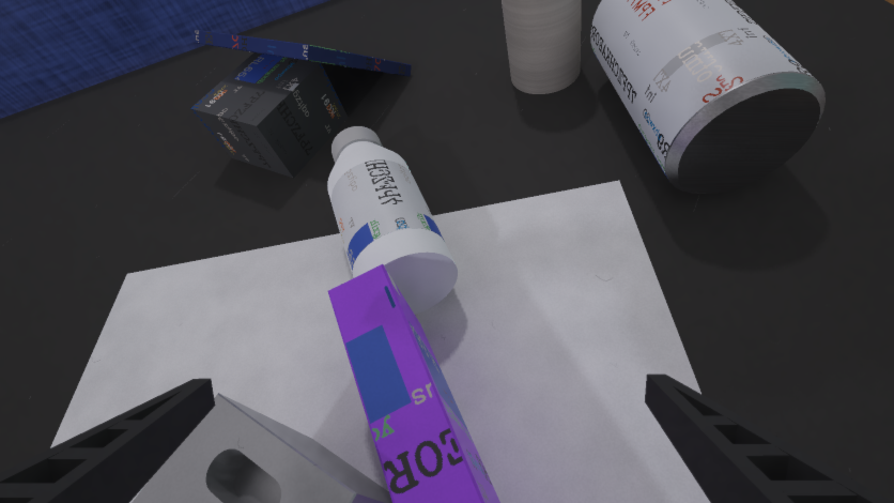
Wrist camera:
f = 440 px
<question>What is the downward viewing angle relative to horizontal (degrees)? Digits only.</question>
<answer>52</answer>
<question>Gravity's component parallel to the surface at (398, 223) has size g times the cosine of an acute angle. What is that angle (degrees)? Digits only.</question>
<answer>71</answer>
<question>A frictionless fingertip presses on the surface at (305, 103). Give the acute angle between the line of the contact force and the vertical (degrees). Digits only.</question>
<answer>90</answer>
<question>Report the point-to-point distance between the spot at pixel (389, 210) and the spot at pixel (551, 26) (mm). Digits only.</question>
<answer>155</answer>
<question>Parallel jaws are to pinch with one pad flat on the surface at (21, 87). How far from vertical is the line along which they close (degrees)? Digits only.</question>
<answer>90</answer>
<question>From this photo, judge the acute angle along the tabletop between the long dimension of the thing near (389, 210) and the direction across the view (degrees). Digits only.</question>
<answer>69</answer>
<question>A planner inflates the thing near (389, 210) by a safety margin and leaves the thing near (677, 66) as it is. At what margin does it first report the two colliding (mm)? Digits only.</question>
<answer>107</answer>
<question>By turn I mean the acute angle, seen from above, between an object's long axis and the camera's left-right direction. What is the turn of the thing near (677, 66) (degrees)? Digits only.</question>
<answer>83</answer>
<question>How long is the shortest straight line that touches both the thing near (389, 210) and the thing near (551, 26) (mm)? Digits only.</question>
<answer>104</answer>
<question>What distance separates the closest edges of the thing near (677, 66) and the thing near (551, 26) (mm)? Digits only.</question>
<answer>9</answer>
